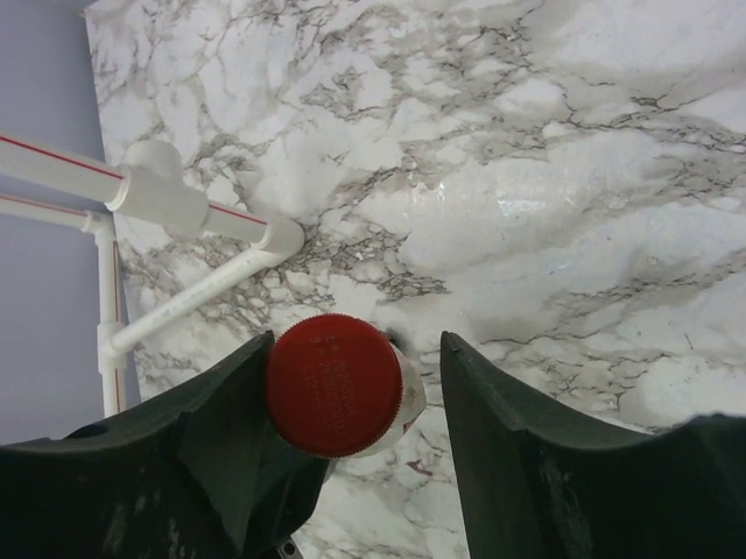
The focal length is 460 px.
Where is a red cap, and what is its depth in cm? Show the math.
Position in the image: (332, 383)
Edges: (318, 317), (349, 455)
Size in pixels = sqrt((349 - 318)^2 + (455 - 317)^2) = 141 px
Actual size ≈ 3.8 cm
Distance from the camera = focal length * actual size / size in pixels = 460 * 3.8 / 141 = 12.4 cm
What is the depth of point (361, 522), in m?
0.473
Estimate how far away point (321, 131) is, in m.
0.407
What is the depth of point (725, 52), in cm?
23.7
